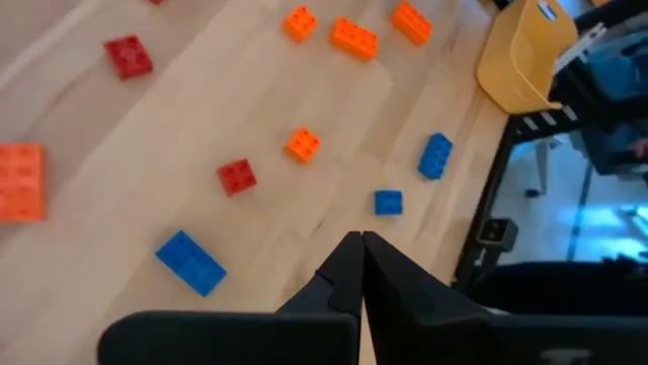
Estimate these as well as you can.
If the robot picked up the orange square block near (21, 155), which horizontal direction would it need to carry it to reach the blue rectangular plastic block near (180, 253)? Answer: right
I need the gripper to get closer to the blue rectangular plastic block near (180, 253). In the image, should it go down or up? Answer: down
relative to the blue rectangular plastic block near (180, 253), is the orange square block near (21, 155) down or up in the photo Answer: up
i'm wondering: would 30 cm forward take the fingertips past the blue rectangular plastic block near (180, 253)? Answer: yes
